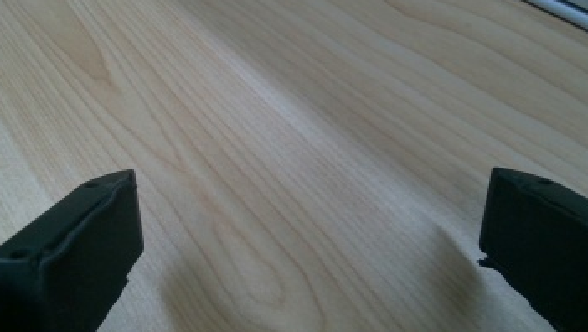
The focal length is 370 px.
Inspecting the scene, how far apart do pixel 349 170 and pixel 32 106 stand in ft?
0.395

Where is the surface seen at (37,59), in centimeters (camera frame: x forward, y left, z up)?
(14.3, 10.6, 4.4)

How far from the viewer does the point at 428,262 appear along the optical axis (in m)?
0.106

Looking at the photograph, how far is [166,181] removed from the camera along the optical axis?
11.8 centimetres

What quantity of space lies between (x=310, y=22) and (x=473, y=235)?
9.9 centimetres

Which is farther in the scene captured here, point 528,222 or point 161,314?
point 161,314

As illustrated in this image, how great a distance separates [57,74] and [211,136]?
0.236ft

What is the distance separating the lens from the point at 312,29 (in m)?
0.146

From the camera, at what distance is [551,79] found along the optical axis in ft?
0.434

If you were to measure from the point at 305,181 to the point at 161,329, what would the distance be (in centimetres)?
5.9

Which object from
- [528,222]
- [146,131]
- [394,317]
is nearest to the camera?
[528,222]

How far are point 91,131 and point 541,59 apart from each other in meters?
0.167

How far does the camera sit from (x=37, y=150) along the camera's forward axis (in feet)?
0.407

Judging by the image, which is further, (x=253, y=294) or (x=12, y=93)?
(x=12, y=93)

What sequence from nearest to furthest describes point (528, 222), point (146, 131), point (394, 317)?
point (528, 222) < point (394, 317) < point (146, 131)

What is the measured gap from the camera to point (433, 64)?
0.137 meters

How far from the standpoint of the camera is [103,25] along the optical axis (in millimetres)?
150

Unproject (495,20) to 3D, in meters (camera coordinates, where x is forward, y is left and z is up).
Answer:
(0.145, -0.080, 0.058)

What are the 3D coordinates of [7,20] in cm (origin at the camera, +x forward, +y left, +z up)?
(15.4, 12.8, 6.5)

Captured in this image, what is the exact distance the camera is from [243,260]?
107mm

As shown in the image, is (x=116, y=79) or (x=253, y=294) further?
(x=116, y=79)

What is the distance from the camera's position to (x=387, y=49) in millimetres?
140
